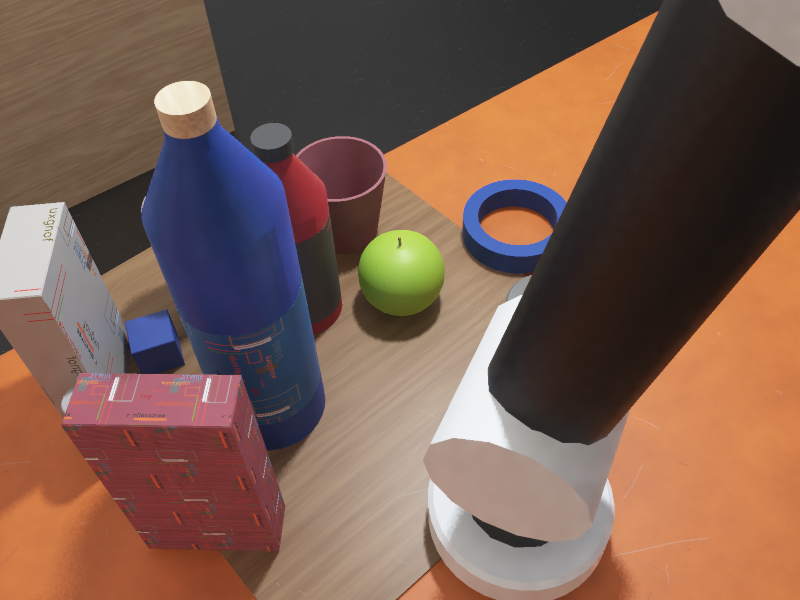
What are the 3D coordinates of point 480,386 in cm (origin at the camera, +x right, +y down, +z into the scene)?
(4.6, 4.9, 45.5)

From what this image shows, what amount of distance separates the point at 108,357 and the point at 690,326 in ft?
1.559

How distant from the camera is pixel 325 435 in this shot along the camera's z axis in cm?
64.9

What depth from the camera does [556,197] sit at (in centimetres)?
78.0

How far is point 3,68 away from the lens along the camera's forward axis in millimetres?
1718

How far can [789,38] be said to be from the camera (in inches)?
7.98

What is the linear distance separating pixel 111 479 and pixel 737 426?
0.477 meters

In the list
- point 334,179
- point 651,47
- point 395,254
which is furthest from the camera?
point 334,179

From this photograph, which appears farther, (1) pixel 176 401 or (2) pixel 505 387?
(1) pixel 176 401

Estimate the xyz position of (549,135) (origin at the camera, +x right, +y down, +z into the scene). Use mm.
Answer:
(165, -182, 881)

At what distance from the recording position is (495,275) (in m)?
0.751

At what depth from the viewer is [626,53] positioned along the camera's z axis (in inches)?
38.31

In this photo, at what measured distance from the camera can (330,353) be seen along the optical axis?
0.701m

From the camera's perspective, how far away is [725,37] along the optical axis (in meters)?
0.231

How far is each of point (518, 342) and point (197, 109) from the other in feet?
0.682

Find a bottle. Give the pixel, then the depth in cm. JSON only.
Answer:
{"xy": [233, 264], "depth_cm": 47.2}

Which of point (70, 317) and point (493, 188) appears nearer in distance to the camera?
point (70, 317)

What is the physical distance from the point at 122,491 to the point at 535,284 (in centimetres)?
31.2
